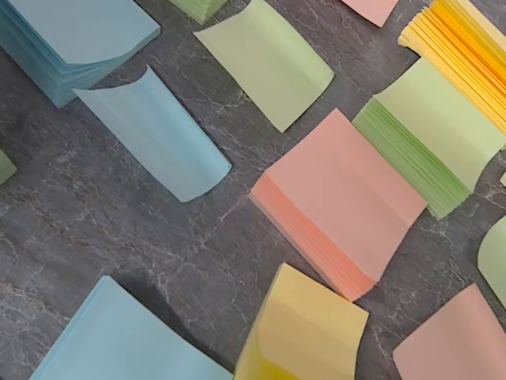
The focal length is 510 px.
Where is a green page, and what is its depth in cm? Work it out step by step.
Location: (257, 46)
Edges: (232, 16), (309, 105)
Span in pixels = √((309 - 232)² + (105 - 16)²) = 118 px
Physical span ≈ 7.8 cm
Depth = focal length · physical span / span in pixels = 510 · 7.8 / 118 = 33.7 cm
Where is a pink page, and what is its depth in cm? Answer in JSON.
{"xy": [458, 362], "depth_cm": 27.6}
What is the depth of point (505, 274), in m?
0.306
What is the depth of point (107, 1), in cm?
33.0
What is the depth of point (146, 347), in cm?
23.2
